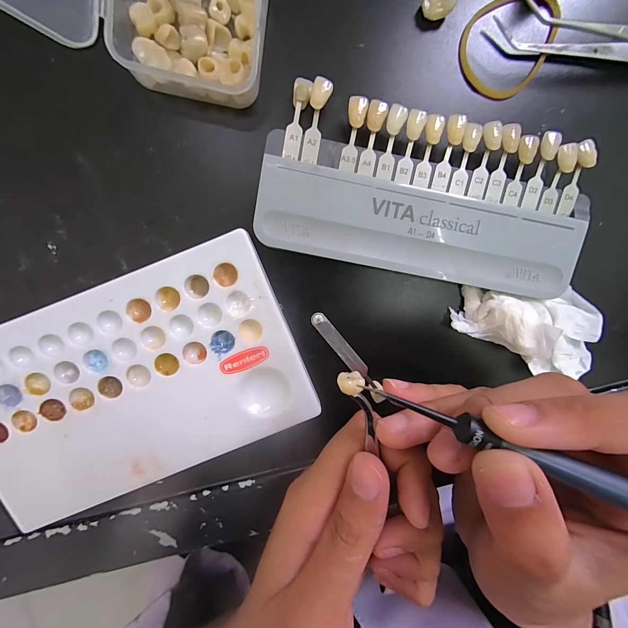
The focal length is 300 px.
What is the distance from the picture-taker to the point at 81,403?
0.449ft

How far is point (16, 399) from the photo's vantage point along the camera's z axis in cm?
13.4

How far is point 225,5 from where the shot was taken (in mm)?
118

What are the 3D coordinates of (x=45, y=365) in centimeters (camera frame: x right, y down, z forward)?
(-11.8, 2.3, 13.2)

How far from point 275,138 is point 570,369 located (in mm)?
180

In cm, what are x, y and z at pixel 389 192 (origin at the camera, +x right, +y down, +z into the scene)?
(3.3, -5.3, 13.2)

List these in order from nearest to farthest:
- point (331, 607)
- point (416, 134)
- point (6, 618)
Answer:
point (331, 607), point (416, 134), point (6, 618)

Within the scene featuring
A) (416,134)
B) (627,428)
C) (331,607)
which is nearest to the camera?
(627,428)

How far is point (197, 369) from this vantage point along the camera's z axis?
0.137 meters

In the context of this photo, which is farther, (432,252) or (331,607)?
(432,252)

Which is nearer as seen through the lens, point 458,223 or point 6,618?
point 458,223

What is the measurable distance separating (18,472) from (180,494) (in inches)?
2.84

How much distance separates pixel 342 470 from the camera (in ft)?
0.378

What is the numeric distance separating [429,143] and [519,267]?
0.070 m

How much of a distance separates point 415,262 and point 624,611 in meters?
0.258

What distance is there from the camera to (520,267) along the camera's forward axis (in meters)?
0.140

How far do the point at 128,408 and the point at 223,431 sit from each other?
0.145ft

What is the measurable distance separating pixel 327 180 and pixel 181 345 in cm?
9.7

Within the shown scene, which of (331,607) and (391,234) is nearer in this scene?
(331,607)

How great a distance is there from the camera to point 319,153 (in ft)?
0.431

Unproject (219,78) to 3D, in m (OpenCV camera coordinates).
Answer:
(-0.037, -0.091, 0.117)

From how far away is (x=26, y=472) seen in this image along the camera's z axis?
13.8 centimetres

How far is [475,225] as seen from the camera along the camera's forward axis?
0.135m
